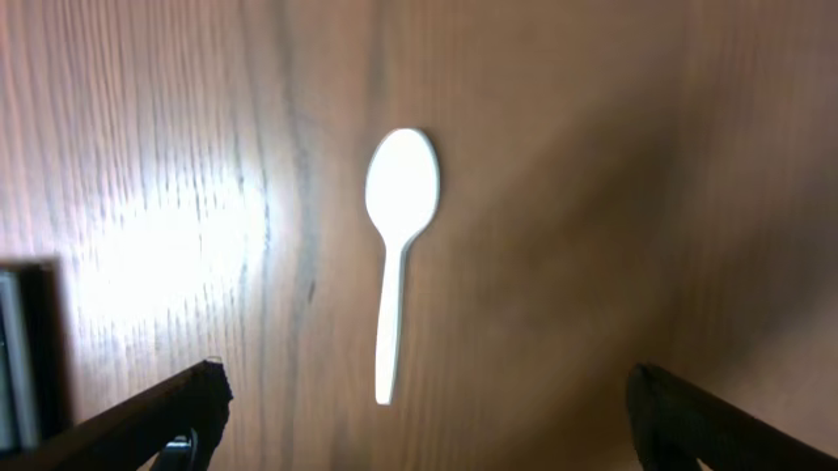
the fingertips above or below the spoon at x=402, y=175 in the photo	below
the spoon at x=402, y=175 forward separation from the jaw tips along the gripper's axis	166mm
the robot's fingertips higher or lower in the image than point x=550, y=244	lower
